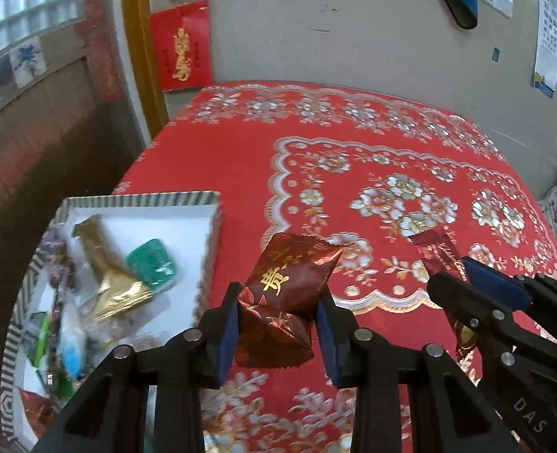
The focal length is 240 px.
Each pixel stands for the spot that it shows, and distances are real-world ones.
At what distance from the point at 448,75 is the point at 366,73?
268mm

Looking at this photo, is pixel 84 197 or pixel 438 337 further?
pixel 84 197

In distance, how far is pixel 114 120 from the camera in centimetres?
48.9

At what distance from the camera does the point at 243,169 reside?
319mm

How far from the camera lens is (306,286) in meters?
0.10

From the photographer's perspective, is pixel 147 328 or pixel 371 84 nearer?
pixel 147 328

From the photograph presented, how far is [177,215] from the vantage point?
0.25m

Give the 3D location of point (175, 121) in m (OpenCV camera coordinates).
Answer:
(-0.203, -0.206, 0.418)

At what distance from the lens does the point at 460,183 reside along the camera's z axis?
12.97 inches

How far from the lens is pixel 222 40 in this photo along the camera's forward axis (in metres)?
0.49

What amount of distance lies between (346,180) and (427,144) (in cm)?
24.7

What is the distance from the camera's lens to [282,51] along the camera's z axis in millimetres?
517

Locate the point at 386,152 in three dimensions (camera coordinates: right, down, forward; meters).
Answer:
(0.179, -0.123, 0.364)

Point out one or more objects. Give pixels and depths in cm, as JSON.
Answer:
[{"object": "striped-rim white box", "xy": [138, 199], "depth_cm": 23.4}, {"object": "green packet", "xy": [153, 263], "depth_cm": 20.0}, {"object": "gold character", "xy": [272, 280], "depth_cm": 10.5}, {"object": "gold wrapper", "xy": [111, 278], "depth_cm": 15.1}, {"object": "red floral tablecloth", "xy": [368, 156], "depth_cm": 35.2}, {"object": "bar", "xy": [442, 254], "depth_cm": 12.6}]

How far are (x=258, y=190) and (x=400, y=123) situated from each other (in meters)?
0.37

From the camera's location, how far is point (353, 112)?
0.46m

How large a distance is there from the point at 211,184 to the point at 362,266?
8.03 inches
